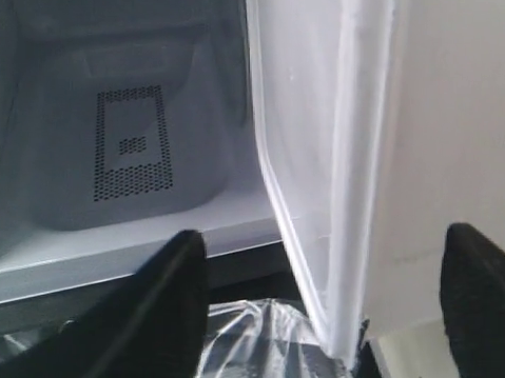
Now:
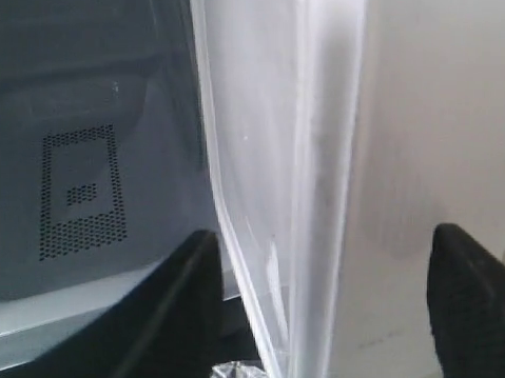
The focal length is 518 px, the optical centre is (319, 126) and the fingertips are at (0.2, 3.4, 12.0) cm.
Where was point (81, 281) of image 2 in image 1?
[132, 220]
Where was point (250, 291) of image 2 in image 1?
[292, 236]
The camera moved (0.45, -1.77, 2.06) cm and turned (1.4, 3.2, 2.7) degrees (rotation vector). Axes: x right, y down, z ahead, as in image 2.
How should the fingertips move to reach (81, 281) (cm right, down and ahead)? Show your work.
In image 1: (132, 220)
Lens distortion: small
Without the rotation = (132, 220) rotated by (-1.4, -3.2, -2.7) degrees = (103, 245)
Parallax in y = 245 - 281 = -36 px
Pixels from centre = 245 - 126 = 119 px
Depth = (focal length × move down - pixels from centre × move ahead) / parallax = (518 × (-1.77) - 119 × 2.06) / (-36) = (-916.86 - 245.14) / (-36) = -1162 / (-36) = 32.3 cm
Right of the camera ≈ -14.6 cm
Down from the camera ≈ 9.6 cm
Offset = (right, down, depth) - fingertips = (-14.6, 9.6, 32.3) - (0.2, 3.4, 12.0) = (-14.8, 6.2, 20.3) cm
Between the fingers? no
